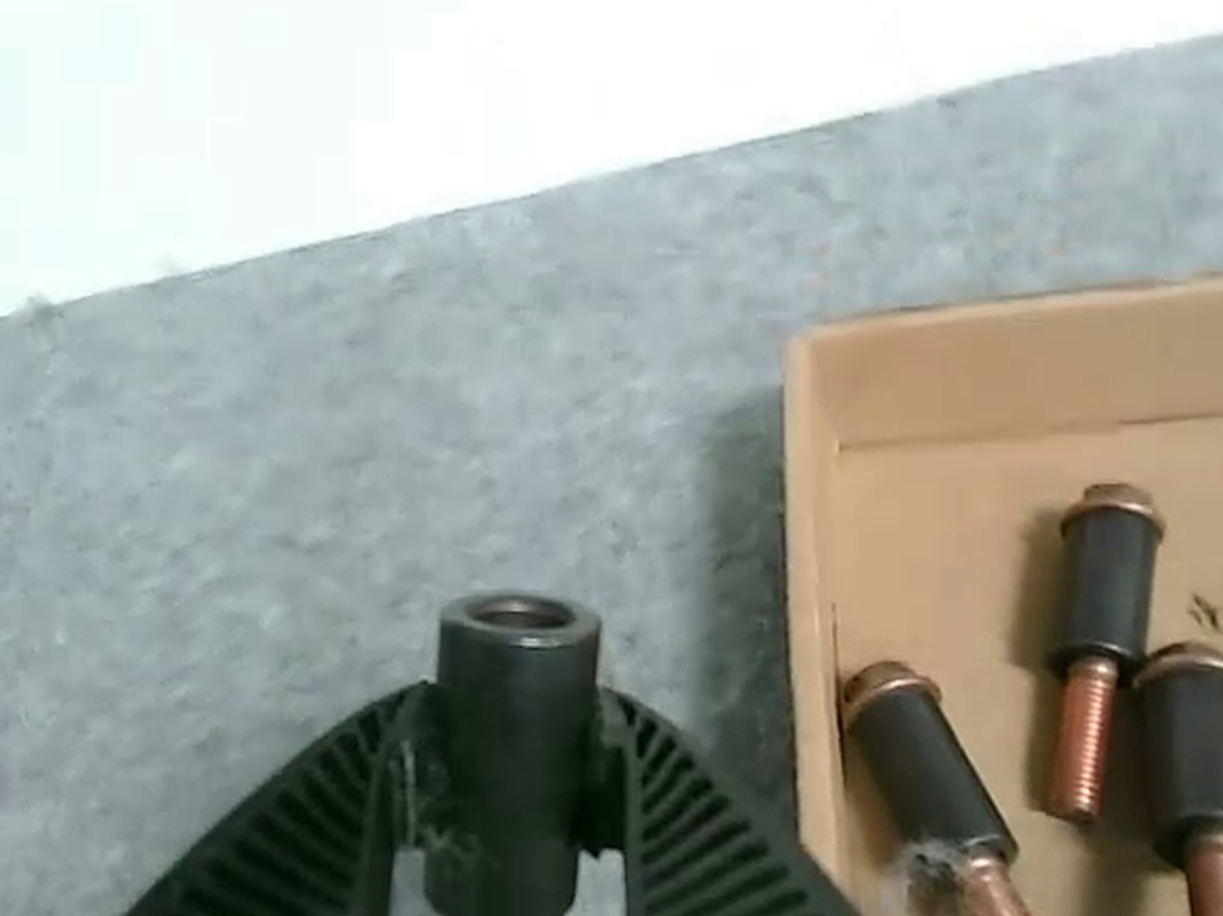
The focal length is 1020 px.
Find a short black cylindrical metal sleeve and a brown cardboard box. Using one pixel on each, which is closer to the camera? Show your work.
Short black cylindrical metal sleeve: pixel (514, 701), depth ~ 11.9 cm
Brown cardboard box: pixel (949, 430), depth ~ 25.8 cm
Comparison: 11.9 < 25.8
Answer: short black cylindrical metal sleeve
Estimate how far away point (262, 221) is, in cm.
40.2
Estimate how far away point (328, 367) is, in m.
0.352
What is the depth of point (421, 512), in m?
0.295
